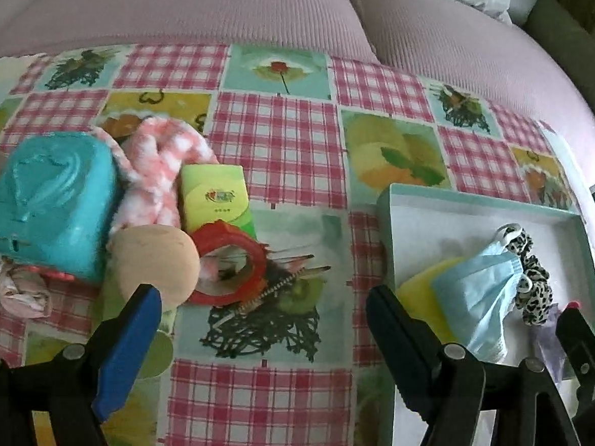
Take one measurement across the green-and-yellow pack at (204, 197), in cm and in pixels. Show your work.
Real size ≈ 4.8 cm
Endpoints: (180, 200), (247, 194)
Apparent size = √((247 - 180)² + (200 - 194)²) = 67 px
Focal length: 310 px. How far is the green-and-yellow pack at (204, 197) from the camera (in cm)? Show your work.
Distance = focal length · real size / apparent size = 310 · 4.8 / 67 = 22.2 cm
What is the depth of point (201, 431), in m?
0.16
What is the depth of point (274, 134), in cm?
28.1
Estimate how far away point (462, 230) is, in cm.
24.1
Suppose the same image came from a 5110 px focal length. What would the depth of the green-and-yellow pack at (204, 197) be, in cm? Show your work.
Distance = focal length · real size / apparent size = 5110 · 4.8 / 67 = 366.1 cm
